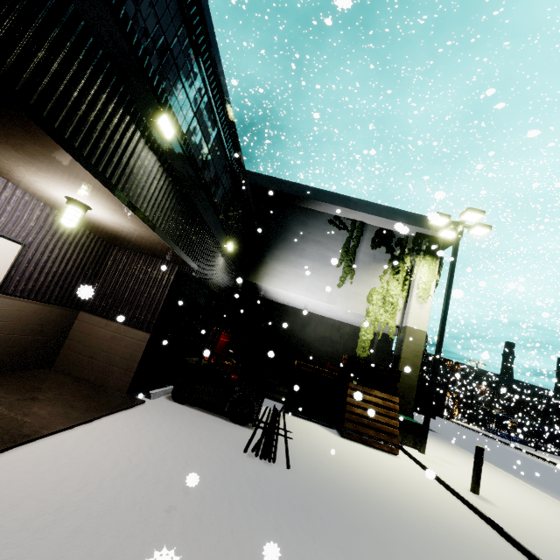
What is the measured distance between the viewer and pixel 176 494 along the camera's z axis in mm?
3609

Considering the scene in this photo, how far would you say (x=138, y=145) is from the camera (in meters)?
4.79

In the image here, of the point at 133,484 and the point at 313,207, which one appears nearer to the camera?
the point at 133,484

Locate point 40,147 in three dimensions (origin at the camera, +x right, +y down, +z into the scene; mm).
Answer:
(-2688, -1489, 3145)

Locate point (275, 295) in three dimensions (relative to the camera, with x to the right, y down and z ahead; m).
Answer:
(-0.28, 0.90, 16.55)

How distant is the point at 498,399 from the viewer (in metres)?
79.6

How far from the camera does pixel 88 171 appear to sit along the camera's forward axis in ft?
11.2

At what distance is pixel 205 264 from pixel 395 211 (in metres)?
10.4

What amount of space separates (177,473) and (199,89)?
7.49 meters

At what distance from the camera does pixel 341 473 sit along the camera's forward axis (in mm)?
6234

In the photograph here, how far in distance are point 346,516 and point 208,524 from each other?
2.38 metres

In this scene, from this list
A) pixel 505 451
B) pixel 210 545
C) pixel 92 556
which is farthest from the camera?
pixel 505 451

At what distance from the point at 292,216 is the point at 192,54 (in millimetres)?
10295

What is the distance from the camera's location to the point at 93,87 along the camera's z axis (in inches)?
145

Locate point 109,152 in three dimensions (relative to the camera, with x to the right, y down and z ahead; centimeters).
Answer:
(-258, -193, 425)

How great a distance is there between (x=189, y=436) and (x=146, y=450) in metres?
1.23

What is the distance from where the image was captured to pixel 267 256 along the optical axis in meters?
15.1

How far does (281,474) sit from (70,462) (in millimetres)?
3400

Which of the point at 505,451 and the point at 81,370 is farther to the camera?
the point at 505,451

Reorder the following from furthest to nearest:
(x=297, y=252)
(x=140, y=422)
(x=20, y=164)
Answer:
(x=297, y=252), (x=140, y=422), (x=20, y=164)

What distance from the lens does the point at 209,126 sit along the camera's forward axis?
7254mm

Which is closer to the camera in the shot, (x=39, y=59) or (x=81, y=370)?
(x=39, y=59)

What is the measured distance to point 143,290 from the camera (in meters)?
7.35
